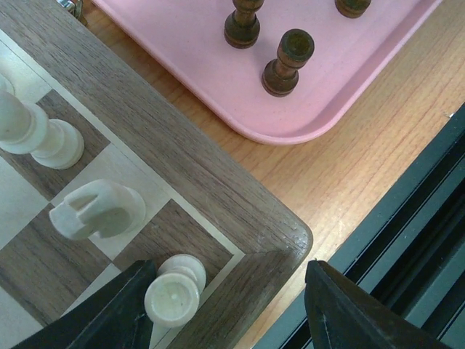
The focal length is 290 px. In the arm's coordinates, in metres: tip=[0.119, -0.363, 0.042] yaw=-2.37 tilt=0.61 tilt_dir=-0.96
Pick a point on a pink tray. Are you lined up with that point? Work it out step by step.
Pink tray: pixel (179, 32)
Spot straight below the gripper: (230, 275)
Offset right in the image ~ -0.022 m
Offset up in the image ~ 0.109 m
Image right, in the arm's axes = (cos(yaw), sin(yaw)) = (cos(-2.37), sin(-2.37)) = (-0.717, -0.697)
Image up, in the arm's axes = (-sin(yaw), cos(yaw)) = (0.697, -0.717)
Move = offset right * image right + offset up * image up = -0.022 * (-0.717, -0.697) + 0.109 * (0.697, -0.717) = (0.092, -0.063) m
New position = tip + move = (0.119, -0.363) + (0.092, -0.063) = (0.211, -0.426) m
Distance to move = sqrt(0.092**2 + (-0.063)**2) = 0.112 m
Lined up (within 0.02 m)? 0.112 >= 0.02, so no
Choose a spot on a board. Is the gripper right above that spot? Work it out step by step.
Board: pixel (211, 212)
Spot straight below the gripper: (230, 275)
Offset right in the image ~ -0.007 m
Offset up in the image ~ 0.023 m
Image right, in the arm's axes = (cos(yaw), sin(yaw)) = (cos(-2.37), sin(-2.37)) = (-0.717, -0.697)
Image up, in the arm's axes = (-sin(yaw), cos(yaw)) = (0.697, -0.717)
Move = offset right * image right + offset up * image up = -0.007 * (-0.717, -0.697) + 0.023 * (0.697, -0.717) = (0.021, -0.012) m
New position = tip + move = (0.119, -0.363) + (0.021, -0.012) = (0.140, -0.375) m
Distance to move = sqrt(0.021**2 + (-0.012)**2) = 0.024 m
Lined up (within 0.02 m)? 0.024 >= 0.02, so no
